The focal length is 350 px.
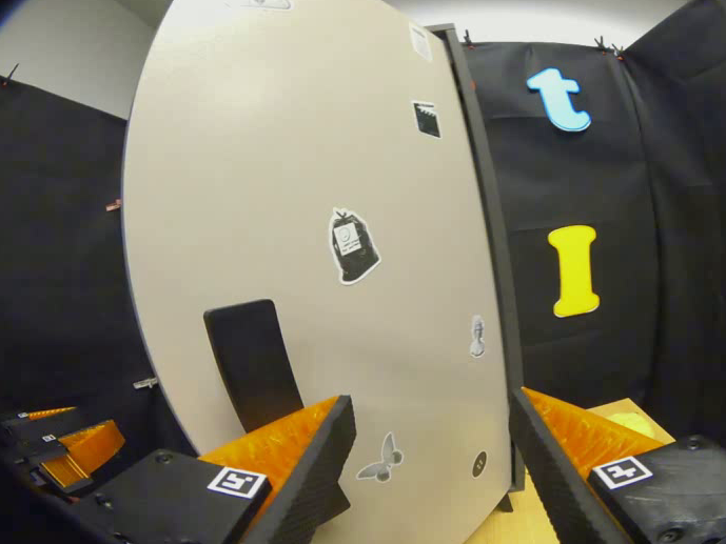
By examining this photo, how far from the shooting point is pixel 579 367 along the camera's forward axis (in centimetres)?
88.9

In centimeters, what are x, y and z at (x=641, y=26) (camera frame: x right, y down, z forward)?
(113.5, -119.0, 69.0)

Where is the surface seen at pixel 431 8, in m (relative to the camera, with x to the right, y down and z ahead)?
(0.210, -1.145, 0.916)

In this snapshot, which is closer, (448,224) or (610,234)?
(448,224)

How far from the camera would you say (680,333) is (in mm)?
684

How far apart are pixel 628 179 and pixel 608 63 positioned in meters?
0.519

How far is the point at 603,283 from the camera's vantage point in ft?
2.749

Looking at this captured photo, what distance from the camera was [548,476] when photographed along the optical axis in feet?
0.257

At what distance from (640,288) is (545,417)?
1.054m

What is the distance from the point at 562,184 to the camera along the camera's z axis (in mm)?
831

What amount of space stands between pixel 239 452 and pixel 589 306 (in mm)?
1050

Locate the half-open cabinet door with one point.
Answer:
(312, 280)

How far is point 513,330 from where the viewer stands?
382 millimetres

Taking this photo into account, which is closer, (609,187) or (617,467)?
(617,467)

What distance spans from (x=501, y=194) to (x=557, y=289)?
0.365 meters

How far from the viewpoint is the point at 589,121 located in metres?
0.781

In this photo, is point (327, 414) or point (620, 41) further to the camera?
point (620, 41)

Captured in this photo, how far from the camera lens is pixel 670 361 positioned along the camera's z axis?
28.51 inches
